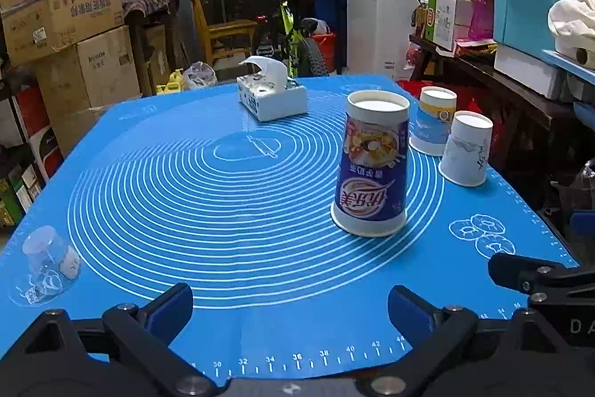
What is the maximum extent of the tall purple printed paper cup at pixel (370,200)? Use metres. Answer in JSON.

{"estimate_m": 0.138}

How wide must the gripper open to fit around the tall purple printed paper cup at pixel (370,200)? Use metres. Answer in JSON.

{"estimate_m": 0.060}

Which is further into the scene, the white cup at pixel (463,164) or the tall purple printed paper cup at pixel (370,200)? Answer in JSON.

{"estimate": "white cup"}

